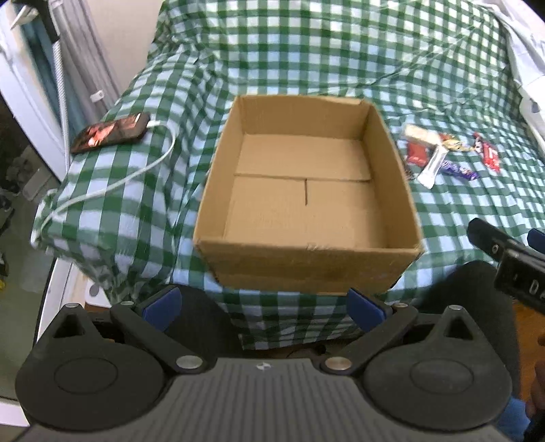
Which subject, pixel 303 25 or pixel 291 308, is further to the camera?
pixel 303 25

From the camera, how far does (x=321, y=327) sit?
0.47 m

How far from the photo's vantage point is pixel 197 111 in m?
0.56

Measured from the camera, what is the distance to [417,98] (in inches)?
24.76

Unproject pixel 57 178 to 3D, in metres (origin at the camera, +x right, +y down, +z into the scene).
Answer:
(-0.978, -0.233, 0.882)

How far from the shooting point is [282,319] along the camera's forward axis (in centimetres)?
42.7

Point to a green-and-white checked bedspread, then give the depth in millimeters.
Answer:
(307, 61), 621 millimeters

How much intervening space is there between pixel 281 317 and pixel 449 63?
922 mm

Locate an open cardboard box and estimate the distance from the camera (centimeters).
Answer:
(307,269), 31.2 centimeters

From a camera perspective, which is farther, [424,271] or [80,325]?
[424,271]

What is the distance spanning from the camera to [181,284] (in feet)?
1.31

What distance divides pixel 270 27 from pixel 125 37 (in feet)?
1.99

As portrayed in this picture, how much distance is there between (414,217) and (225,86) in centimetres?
61.7

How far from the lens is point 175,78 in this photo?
19.95 inches

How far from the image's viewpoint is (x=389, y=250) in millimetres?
264

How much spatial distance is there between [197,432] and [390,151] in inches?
16.57

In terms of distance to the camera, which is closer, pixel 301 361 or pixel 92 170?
pixel 301 361

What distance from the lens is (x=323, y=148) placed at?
501 millimetres

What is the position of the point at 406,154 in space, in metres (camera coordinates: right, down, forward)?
(0.338, -0.177, 0.522)
